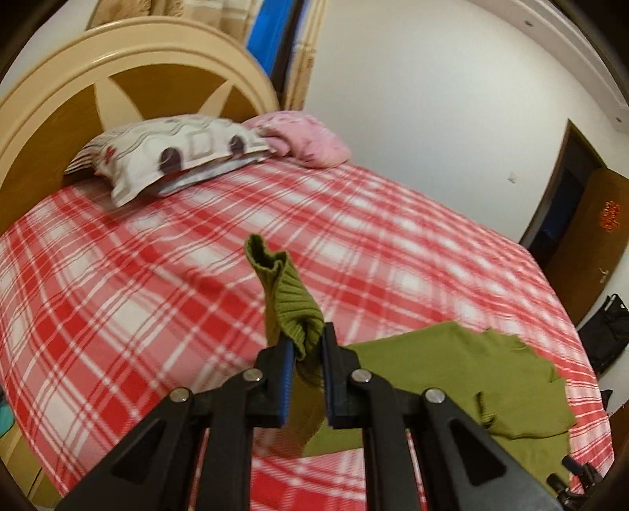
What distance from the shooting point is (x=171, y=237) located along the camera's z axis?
1.153 ft

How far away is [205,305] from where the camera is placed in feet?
0.882

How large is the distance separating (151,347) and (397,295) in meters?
0.369

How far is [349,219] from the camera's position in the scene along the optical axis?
57.7cm

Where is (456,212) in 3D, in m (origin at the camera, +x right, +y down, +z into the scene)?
(0.808, -0.299, 1.100)

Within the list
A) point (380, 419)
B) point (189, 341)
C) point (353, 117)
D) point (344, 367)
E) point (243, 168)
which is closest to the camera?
point (380, 419)

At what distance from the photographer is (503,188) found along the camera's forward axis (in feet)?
4.814

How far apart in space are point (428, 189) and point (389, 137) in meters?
0.486

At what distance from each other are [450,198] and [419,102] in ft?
2.558

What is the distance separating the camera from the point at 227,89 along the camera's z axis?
0.779 metres

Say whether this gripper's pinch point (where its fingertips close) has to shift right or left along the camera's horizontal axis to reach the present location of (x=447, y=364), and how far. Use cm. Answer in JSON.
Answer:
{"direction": "right", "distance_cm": 19.9}

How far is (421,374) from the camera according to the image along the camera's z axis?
0.259 metres

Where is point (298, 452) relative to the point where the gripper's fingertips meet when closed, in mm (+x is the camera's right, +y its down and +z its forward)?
(-8, 129, 36)

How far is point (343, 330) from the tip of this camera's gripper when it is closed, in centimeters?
18.3

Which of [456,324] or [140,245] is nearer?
[140,245]

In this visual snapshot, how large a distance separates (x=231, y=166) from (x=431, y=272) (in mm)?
603

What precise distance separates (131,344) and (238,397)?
0.218 meters

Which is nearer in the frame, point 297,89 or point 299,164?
point 299,164

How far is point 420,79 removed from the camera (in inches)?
47.50

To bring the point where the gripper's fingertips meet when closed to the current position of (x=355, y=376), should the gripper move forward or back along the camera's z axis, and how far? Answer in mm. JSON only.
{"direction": "back", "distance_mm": 59}

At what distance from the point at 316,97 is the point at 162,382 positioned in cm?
178.3

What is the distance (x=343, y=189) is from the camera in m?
0.764

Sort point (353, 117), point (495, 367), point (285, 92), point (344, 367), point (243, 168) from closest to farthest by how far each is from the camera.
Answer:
1. point (344, 367)
2. point (495, 367)
3. point (243, 168)
4. point (285, 92)
5. point (353, 117)

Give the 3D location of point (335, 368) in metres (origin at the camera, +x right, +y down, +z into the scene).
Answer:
(0.010, 0.035, 0.078)

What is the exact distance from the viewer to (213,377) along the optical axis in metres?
0.206

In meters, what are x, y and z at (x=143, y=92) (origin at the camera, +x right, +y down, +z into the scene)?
(-0.505, -0.538, 0.456)

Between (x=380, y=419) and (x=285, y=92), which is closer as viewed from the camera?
(x=380, y=419)
